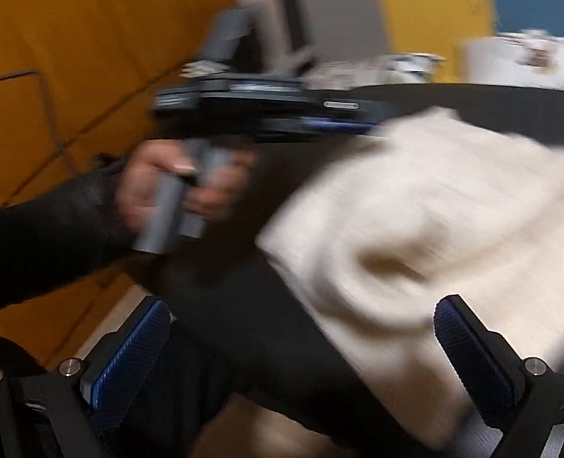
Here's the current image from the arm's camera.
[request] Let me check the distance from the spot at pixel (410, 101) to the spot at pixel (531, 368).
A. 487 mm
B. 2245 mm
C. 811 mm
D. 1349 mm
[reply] A. 487 mm
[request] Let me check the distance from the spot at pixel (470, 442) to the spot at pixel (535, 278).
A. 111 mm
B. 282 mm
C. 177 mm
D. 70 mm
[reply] A. 111 mm
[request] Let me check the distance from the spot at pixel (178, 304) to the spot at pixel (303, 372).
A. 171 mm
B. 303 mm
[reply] A. 171 mm
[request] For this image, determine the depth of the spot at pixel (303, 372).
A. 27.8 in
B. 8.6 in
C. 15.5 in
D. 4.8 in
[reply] B. 8.6 in
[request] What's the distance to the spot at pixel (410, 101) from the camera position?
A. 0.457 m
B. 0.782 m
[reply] A. 0.457 m
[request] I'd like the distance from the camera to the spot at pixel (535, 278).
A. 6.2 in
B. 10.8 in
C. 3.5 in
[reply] A. 6.2 in
